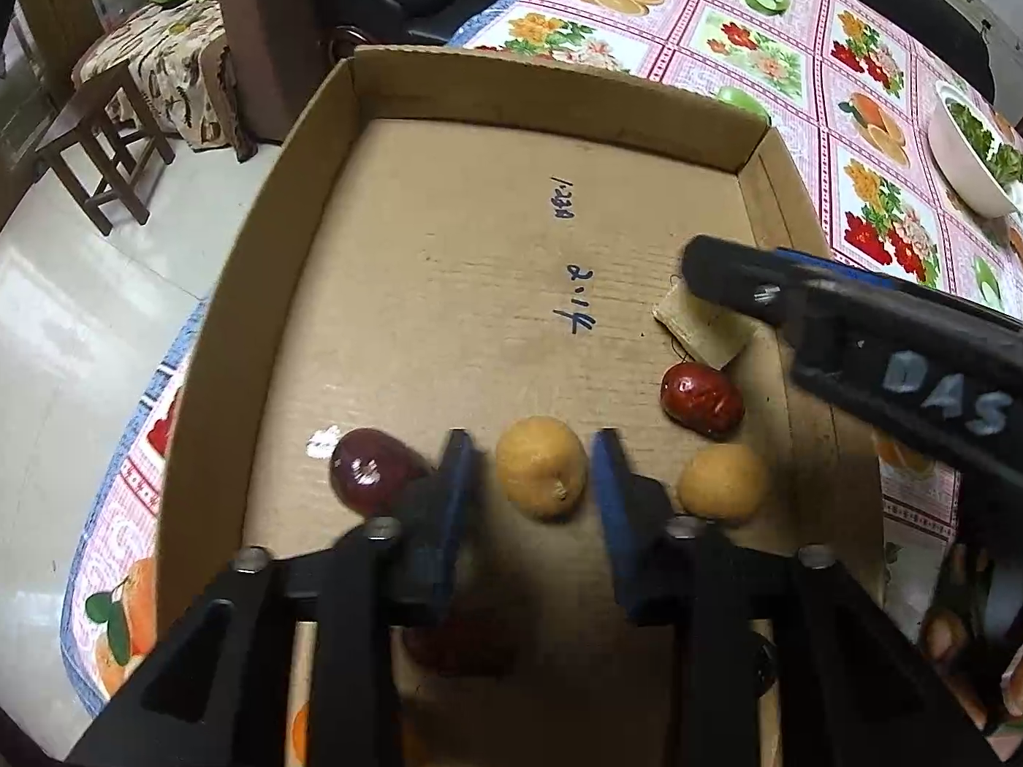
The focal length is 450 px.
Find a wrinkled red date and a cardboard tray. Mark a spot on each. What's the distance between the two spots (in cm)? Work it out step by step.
Wrinkled red date: at (703, 398), depth ~ 13.4 cm
Cardboard tray: at (422, 256), depth ~ 16.2 cm
Difference in the image plane ~ 10.6 cm
Depth difference = 16.2 - 13.4 = 2.8 cm
Straight-line distance = sqrt(difference in the image plane**2 + depth difference**2) = sqrt(10.6**2 + 2.8**2) = 11.0 cm
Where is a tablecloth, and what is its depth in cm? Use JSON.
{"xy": [774, 36], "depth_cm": 29.4}
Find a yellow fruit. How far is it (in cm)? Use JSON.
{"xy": [541, 476], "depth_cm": 11.6}
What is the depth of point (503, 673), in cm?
10.4
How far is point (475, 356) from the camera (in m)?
0.147
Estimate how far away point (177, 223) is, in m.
1.085
